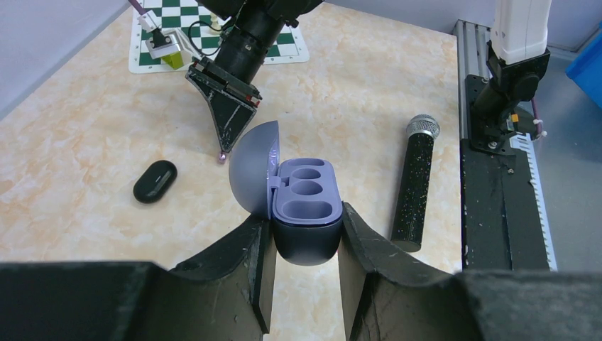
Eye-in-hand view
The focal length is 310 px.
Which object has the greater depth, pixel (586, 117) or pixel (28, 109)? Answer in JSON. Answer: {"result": "pixel (586, 117)"}
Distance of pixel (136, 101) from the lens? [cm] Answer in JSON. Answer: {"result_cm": 50.6}
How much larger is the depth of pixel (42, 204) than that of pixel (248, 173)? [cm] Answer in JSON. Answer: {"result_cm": 28.7}
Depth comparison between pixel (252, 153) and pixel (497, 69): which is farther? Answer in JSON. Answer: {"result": "pixel (497, 69)"}
